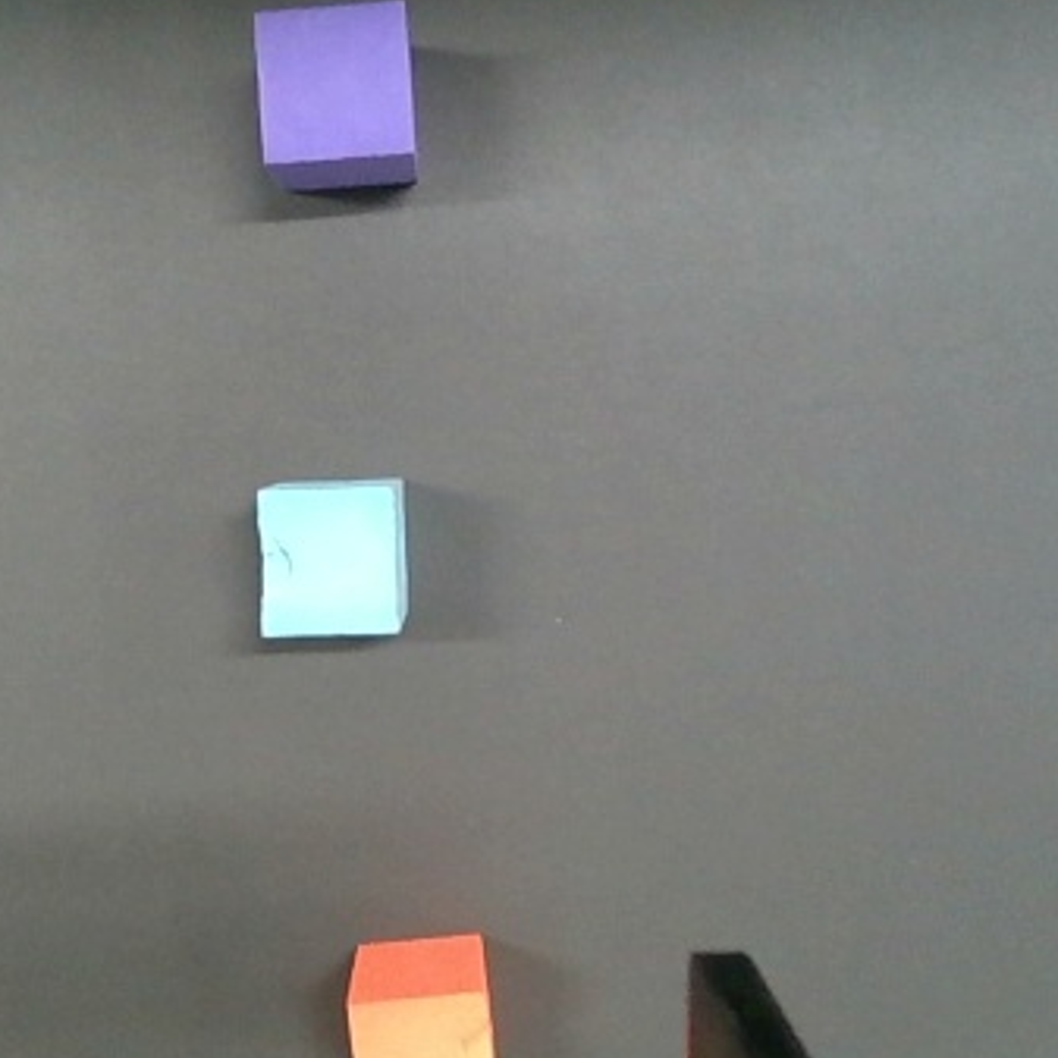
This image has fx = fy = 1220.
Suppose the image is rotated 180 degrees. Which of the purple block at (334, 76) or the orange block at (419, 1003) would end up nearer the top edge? The orange block.
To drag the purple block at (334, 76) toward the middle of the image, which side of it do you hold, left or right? Right.
